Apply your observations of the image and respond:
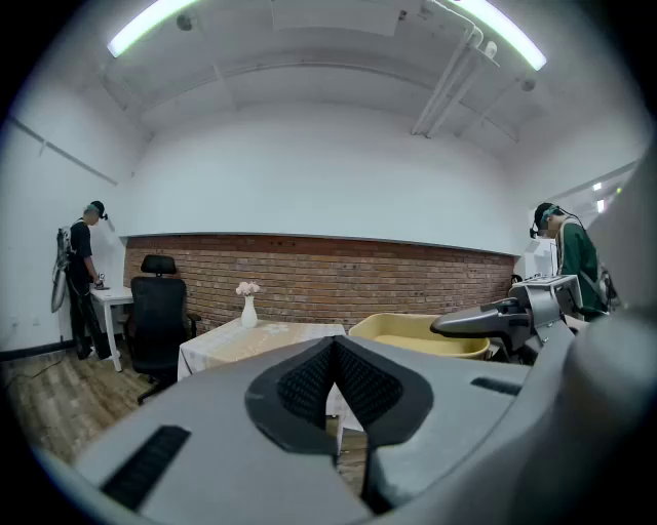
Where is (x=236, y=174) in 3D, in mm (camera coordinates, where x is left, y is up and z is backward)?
(873, 814, -1214)

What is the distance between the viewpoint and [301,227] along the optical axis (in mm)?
1214

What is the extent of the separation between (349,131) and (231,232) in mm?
1508

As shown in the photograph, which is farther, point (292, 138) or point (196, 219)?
point (292, 138)

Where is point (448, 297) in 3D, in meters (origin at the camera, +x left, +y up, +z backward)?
(-1.246, -0.386, -1.384)

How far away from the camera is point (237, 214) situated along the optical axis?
3.905ft

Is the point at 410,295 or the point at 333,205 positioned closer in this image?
the point at 333,205

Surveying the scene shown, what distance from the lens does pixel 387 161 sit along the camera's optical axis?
1304 mm

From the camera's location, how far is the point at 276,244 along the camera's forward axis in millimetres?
1337

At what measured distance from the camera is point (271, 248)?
1.331 meters

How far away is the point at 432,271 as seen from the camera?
1402 millimetres

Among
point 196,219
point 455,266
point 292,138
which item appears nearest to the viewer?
point 196,219

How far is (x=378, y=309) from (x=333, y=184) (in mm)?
1176

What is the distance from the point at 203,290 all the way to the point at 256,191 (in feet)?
3.530

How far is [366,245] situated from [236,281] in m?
1.235

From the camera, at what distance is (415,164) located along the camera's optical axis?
1325 mm

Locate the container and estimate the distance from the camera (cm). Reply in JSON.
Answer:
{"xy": [419, 335], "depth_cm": 21.7}

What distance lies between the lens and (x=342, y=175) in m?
1.263
